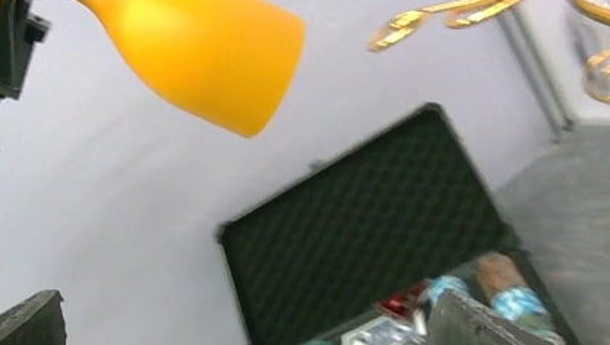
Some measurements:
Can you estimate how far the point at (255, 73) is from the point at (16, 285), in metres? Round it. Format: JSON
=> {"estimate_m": 0.60}
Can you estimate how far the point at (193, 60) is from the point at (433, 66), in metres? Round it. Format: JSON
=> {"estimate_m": 0.67}
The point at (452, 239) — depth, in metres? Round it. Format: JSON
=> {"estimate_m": 0.70}
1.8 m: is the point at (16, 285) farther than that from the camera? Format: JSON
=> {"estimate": false}
